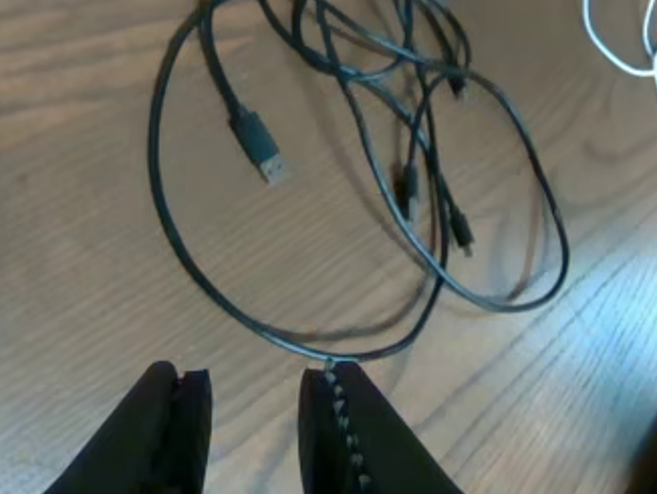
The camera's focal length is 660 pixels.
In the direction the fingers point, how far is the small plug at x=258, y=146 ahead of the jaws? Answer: 25.6 centimetres
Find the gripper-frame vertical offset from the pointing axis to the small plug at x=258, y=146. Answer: 7.5 centimetres down
